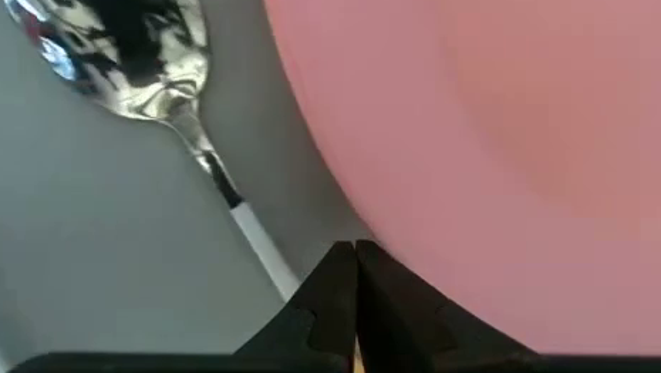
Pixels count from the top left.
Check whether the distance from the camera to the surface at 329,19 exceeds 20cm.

Nope

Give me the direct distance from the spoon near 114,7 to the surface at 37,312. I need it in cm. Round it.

It comes to 7cm.

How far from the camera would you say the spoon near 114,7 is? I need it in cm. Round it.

Approximately 10cm.

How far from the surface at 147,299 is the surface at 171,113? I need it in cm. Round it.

Approximately 5cm.

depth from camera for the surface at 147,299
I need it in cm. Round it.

Estimated at 11cm.

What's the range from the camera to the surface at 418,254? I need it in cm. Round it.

The camera is 12cm from the surface at 418,254.

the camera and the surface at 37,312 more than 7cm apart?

Yep

